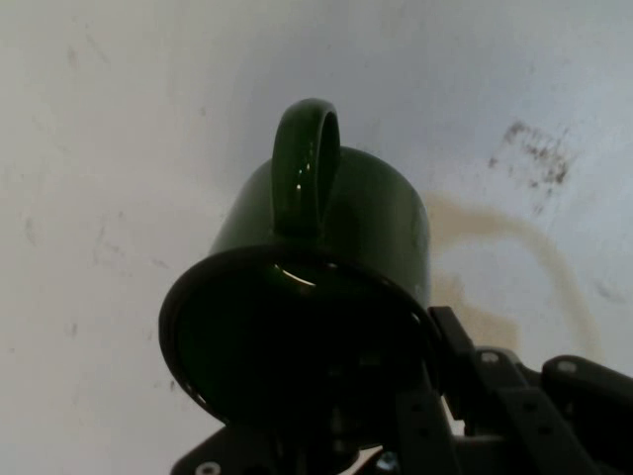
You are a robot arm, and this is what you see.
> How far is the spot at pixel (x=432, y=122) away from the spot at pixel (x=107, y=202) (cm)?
That's roughly 17.7cm.
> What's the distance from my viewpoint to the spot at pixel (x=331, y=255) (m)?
Its depth is about 0.144m.
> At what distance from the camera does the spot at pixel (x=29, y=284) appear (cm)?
About 33.9cm.
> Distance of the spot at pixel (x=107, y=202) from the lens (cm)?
Around 32.6cm.
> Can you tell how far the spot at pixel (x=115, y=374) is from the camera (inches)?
Approximately 13.0in.
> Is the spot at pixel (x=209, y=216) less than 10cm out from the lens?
no
